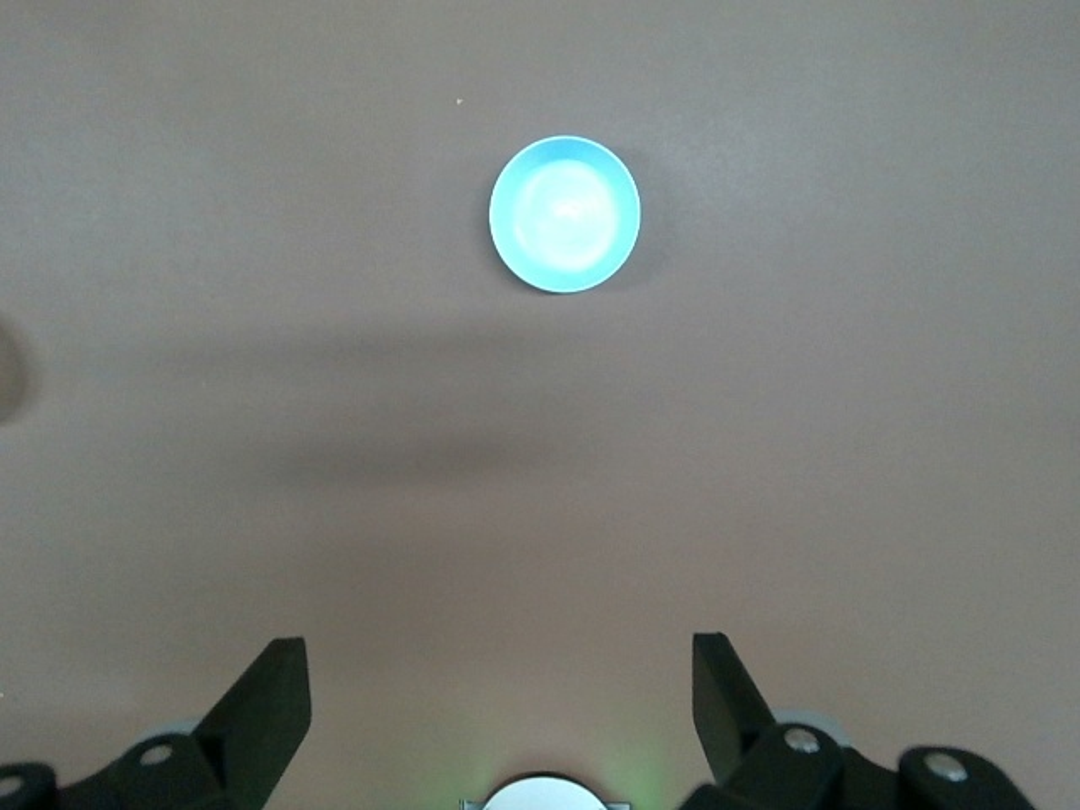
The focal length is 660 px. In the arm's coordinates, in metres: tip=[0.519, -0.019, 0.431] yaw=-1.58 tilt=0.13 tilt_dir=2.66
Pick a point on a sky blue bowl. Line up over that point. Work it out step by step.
Sky blue bowl: pixel (564, 198)
Spot straight below the gripper: (556, 361)
Gap right in the picture ≈ 0.007 m
Gap up in the picture ≈ 0.138 m
Picture right, in the arm's axes = (cos(yaw), sin(yaw)) = (cos(-1.58), sin(-1.58)) = (-0.009, -1.000)
Picture up, in the arm's axes = (-sin(yaw), cos(yaw)) = (1.000, -0.009)
Move = gap right × picture right + gap up × picture up = 0.007 × (-0.009, -1.000) + 0.138 × (1.000, -0.009) = (0.138, -0.008) m
New position = tip + move = (0.519, -0.019) + (0.138, -0.008) = (0.657, -0.027) m
Length of the move = √(0.138² + (-0.008)²) = 0.138 m
Lined up already (within 0.02 m)? 0.138 ≥ 0.02, so no
